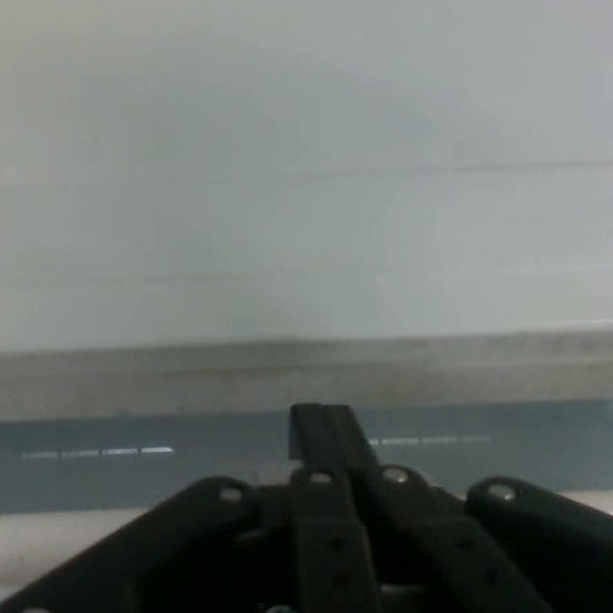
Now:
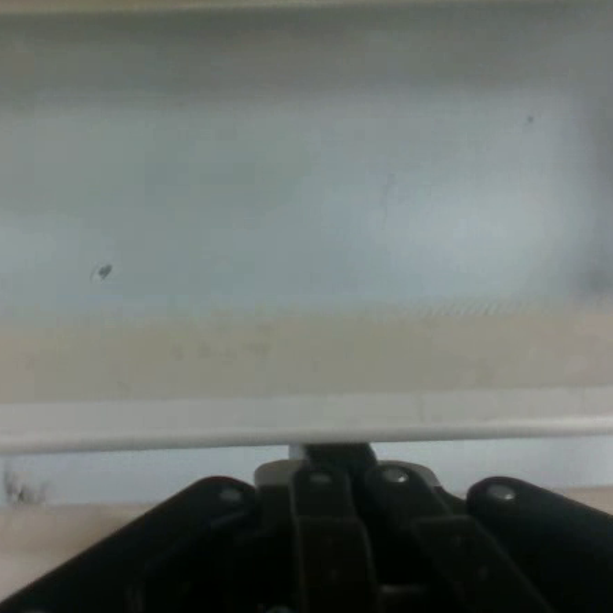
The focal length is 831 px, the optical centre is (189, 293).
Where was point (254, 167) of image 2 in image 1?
out of view
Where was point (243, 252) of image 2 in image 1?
out of view
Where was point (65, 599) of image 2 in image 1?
on the gripper
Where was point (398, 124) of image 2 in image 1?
out of view
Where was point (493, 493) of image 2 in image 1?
on the gripper
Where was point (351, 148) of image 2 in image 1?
out of view
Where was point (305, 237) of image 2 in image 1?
out of view
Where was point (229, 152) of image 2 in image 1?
out of view
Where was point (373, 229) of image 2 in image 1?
out of view
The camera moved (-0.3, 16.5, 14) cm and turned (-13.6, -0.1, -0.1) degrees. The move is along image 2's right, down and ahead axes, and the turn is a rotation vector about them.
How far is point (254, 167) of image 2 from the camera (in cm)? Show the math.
Match in image 1: out of view, so can't triangulate
Estimated depth ≈ 34.8 cm
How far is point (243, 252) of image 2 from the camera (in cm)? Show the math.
Match in image 1: out of view, so can't triangulate
Estimated depth ≈ 34.6 cm
